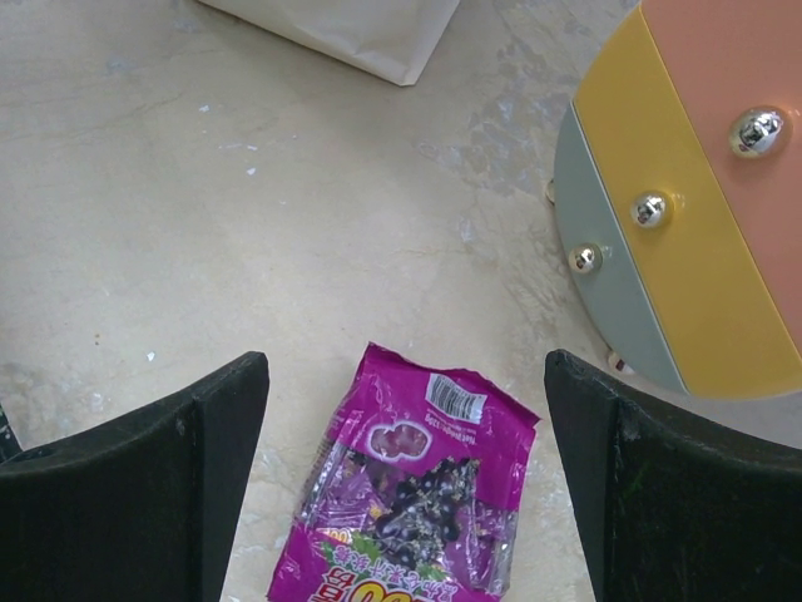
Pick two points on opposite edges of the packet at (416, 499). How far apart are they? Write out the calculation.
Actual span ≈ 12.8 cm
Opposite edges: (312, 470), (515, 527)
Span in the image = sqrt((515 - 312)^2 + (527 - 470)^2) = 211 px
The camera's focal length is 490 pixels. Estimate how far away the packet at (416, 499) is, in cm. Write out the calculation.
Distance from the camera = focal length * actual span / span in the image = 490 * 12.8 / 211 = 29.7 cm
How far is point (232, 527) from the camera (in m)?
0.120
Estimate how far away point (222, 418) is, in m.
0.113
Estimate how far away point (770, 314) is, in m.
0.236
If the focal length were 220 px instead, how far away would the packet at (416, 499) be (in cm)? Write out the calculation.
Distance from the camera = focal length * actual span / span in the image = 220 * 12.8 / 211 = 13.3 cm
